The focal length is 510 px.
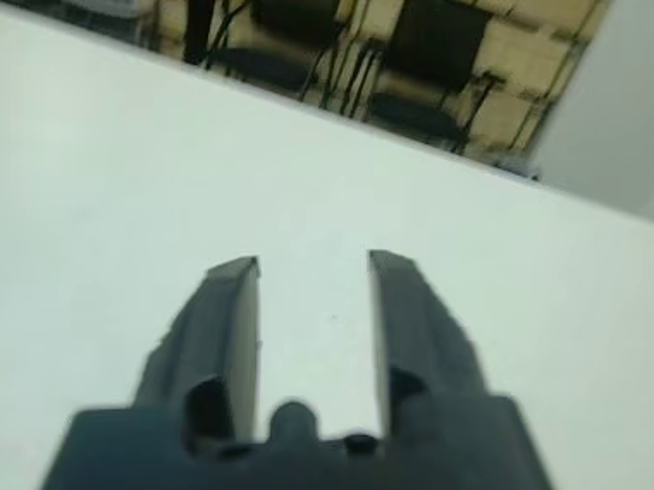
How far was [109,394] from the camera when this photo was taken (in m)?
0.19

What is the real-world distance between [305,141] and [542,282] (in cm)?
26.2

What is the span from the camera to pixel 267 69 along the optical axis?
105.78 inches

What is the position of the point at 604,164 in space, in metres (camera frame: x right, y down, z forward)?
(1.488, -0.429, 2.837)

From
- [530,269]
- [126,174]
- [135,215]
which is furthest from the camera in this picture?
[530,269]

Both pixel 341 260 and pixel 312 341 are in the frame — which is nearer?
pixel 312 341

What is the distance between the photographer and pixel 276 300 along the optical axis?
0.922ft

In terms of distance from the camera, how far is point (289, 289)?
0.29m

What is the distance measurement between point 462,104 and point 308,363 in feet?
10.48

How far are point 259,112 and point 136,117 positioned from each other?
0.483ft

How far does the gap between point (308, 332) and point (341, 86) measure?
308.3 cm

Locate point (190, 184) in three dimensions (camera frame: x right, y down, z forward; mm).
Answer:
(-100, -44, 372)

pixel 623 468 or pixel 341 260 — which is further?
pixel 341 260

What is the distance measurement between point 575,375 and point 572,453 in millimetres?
70

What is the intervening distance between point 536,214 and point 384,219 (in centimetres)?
20.7

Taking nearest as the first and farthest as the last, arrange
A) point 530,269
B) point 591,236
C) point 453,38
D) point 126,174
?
point 126,174, point 530,269, point 591,236, point 453,38

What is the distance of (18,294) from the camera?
0.741 ft

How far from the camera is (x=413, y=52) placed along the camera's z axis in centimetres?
297.4

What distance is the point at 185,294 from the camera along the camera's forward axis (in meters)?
0.26

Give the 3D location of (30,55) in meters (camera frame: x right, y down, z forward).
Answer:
(-0.294, -0.187, 0.510)

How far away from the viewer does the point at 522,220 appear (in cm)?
51.0

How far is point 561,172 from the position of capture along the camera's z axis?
2.95 meters
